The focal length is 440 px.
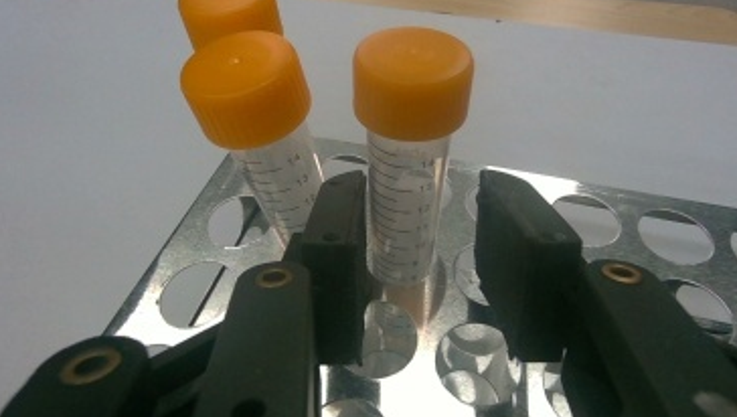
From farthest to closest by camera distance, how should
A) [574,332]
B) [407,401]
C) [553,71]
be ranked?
[553,71]
[407,401]
[574,332]

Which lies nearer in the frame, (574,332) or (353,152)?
(574,332)

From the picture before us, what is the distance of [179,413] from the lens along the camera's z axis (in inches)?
2.33

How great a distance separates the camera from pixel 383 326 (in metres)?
0.099

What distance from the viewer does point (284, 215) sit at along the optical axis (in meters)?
0.089

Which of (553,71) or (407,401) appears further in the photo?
(553,71)

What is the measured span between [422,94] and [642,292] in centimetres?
4.4

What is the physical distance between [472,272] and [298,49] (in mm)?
264

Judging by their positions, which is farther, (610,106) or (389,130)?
(610,106)

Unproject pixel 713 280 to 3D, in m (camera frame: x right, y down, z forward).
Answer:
(0.085, 0.018, 0.104)

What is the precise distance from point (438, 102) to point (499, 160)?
175 mm

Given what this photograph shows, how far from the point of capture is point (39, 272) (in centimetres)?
20.8

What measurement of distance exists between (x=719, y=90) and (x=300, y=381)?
325 mm

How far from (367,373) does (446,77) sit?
0.060 meters

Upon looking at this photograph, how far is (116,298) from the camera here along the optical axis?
0.645ft

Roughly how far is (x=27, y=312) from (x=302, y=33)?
0.242m

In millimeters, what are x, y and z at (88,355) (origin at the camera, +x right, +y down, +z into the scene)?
(-37, 19, 59)

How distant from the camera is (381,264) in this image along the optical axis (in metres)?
0.096

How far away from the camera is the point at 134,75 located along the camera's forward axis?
307 mm

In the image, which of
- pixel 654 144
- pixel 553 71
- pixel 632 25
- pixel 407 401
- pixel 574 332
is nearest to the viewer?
pixel 574 332

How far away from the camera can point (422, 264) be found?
0.096 meters

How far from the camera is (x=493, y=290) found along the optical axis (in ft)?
0.276

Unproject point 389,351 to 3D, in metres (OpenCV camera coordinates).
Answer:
(0.005, 0.031, 0.096)
